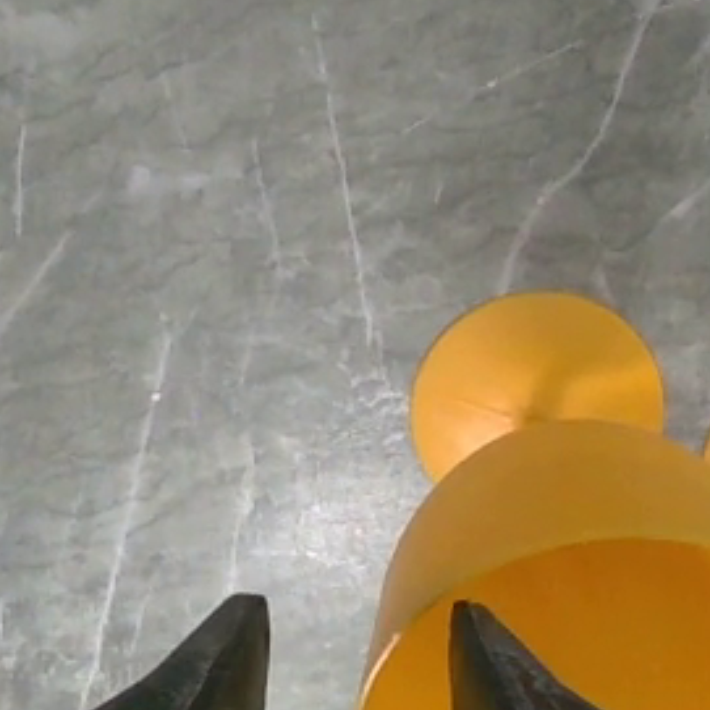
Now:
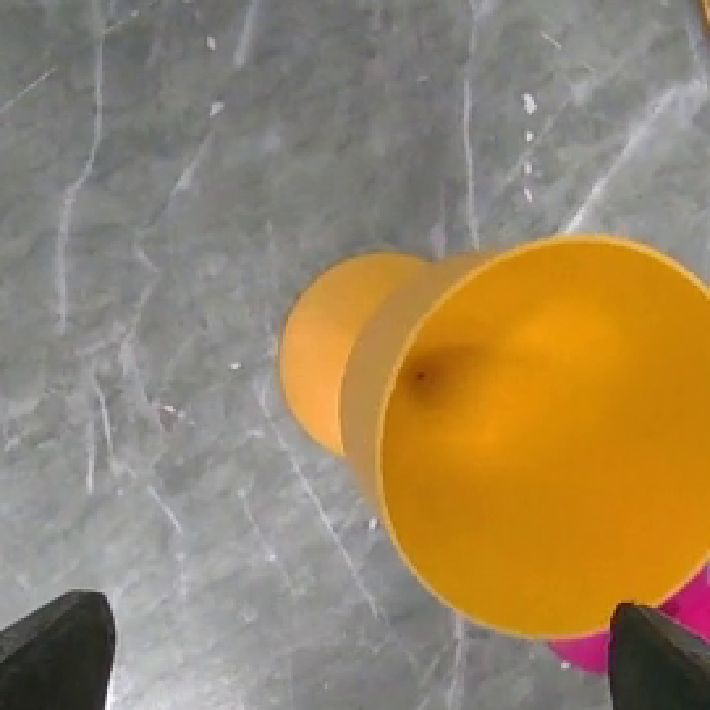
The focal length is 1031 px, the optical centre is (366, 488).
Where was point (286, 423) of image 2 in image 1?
hidden
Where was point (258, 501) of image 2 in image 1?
hidden
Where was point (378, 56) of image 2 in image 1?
out of view
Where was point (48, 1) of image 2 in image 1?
out of view
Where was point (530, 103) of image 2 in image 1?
out of view
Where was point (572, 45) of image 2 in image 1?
out of view
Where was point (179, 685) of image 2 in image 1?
out of view
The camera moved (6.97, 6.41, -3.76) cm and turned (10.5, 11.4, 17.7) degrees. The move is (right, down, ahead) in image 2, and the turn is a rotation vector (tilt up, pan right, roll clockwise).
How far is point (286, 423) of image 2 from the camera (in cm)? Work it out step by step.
Same point in image 1: hidden, so can't triangulate
Depth by eye ≈ 36.2 cm
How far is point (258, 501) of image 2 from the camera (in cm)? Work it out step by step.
Same point in image 1: hidden, so can't triangulate
Depth by eye ≈ 36.5 cm
